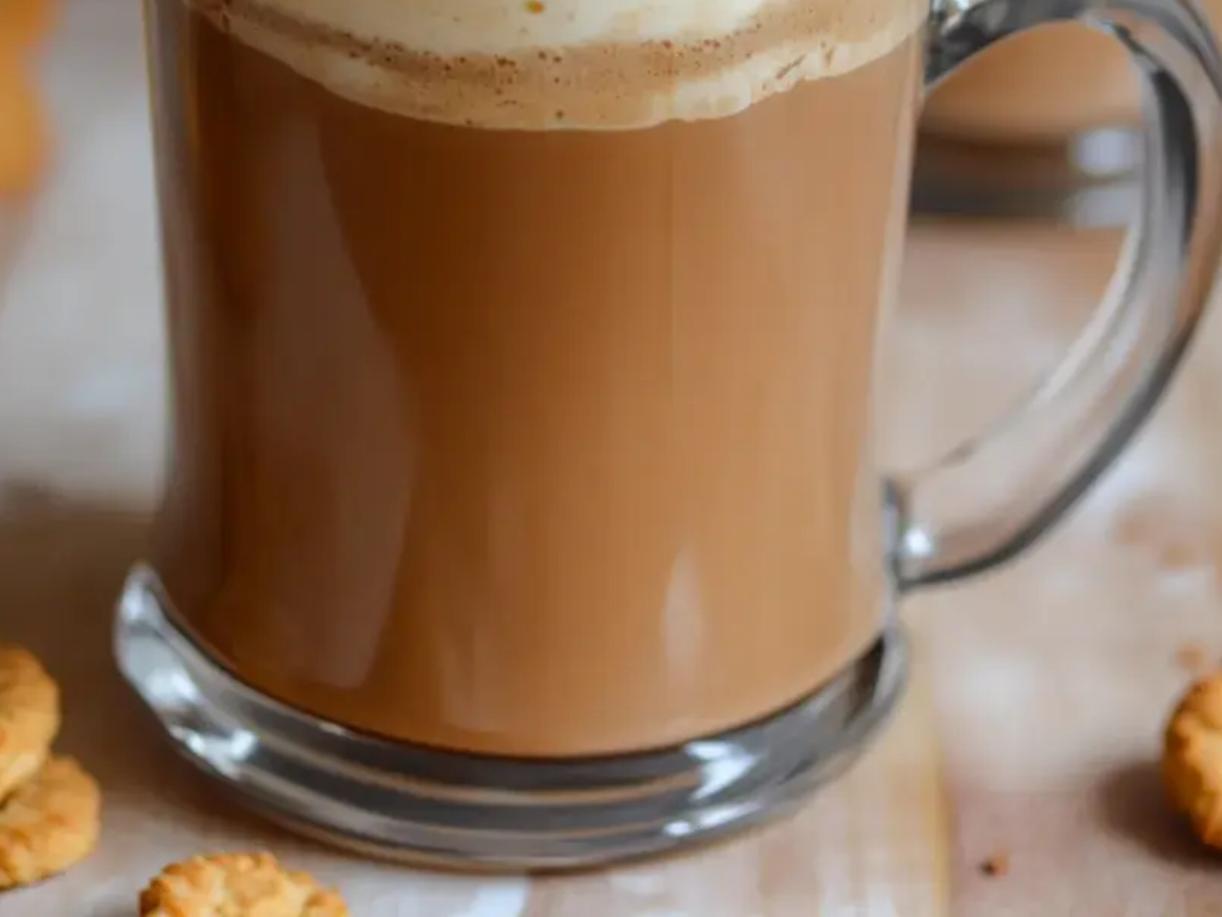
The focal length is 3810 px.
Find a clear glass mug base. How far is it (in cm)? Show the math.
Pixel: (478, 785)
Edge pixels: (171, 740), (839, 772)
Size in pixels = √((839 − 171)² + (772 − 740)²) = 669 px
Actual size ≈ 7.2 cm
Distance = focal length × actual size / size in pixels = 3810 × 7.2 / 669 = 41.0 cm
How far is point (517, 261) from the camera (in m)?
0.38
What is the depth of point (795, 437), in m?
0.40
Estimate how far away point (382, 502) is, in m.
0.40
